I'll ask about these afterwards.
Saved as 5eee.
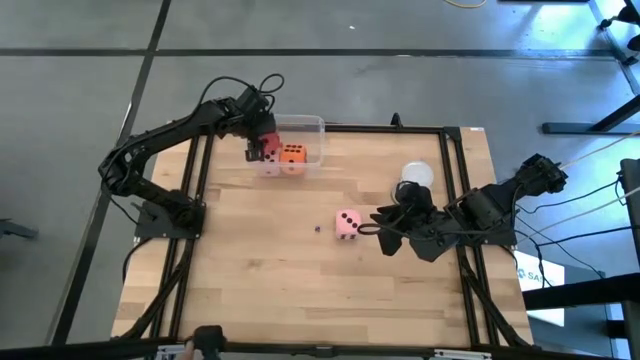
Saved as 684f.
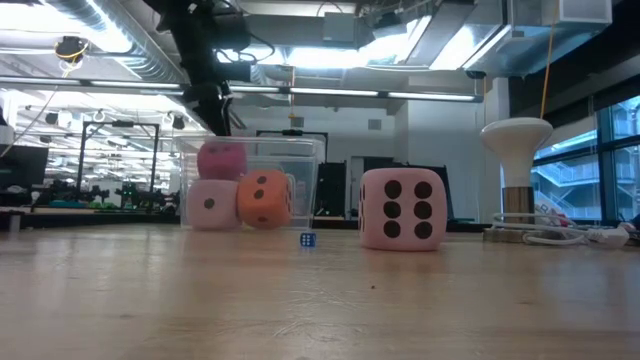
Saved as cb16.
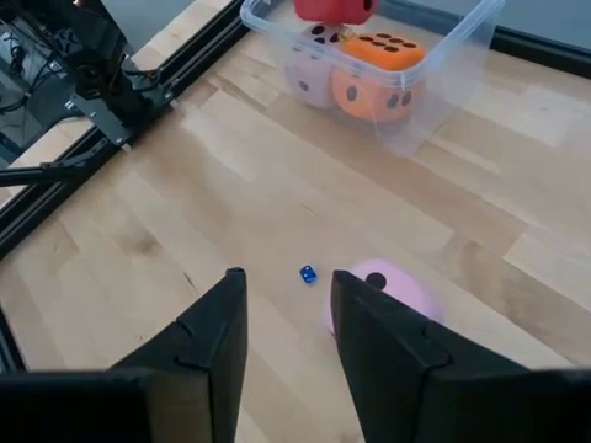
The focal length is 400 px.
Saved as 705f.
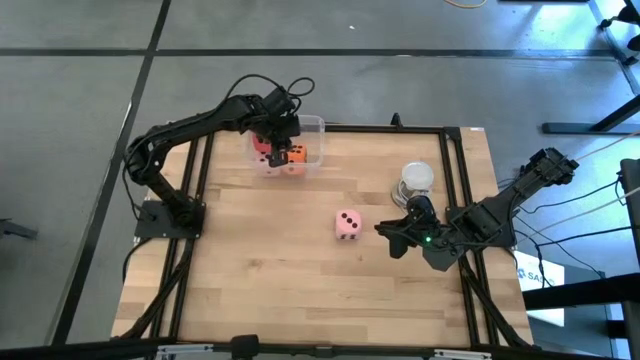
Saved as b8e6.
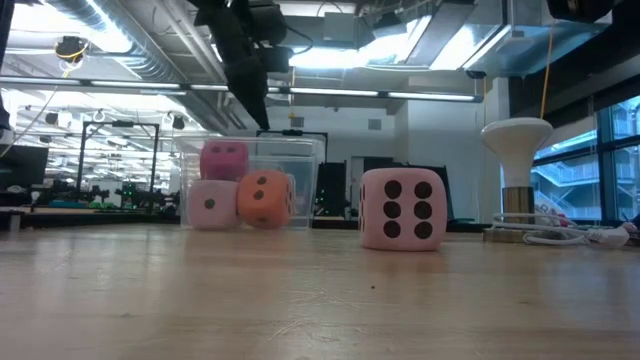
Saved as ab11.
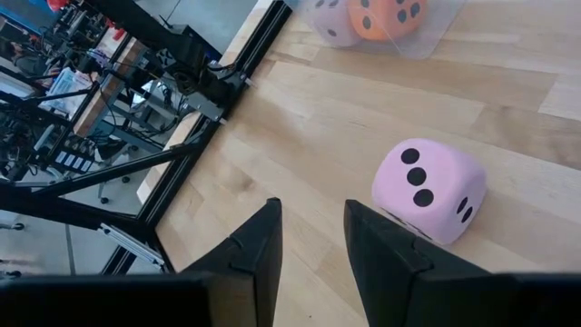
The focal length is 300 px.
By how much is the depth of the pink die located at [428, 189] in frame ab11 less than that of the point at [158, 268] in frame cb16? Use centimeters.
24.3
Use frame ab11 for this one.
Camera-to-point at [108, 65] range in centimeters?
159.4
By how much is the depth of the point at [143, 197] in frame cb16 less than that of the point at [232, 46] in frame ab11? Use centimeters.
22.8
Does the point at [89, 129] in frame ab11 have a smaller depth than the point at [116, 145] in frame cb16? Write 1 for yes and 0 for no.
0
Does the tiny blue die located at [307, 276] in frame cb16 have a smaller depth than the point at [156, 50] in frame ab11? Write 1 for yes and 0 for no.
1
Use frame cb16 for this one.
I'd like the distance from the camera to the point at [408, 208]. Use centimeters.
45.7
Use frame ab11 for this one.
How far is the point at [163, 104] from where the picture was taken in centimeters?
262.1
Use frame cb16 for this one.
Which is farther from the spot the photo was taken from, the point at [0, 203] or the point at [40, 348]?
point at [0, 203]
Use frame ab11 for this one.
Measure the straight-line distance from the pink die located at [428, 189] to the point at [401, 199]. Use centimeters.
2.4
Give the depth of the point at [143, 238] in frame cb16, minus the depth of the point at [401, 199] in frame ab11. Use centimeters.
26.3
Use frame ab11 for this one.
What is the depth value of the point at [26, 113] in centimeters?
165.3
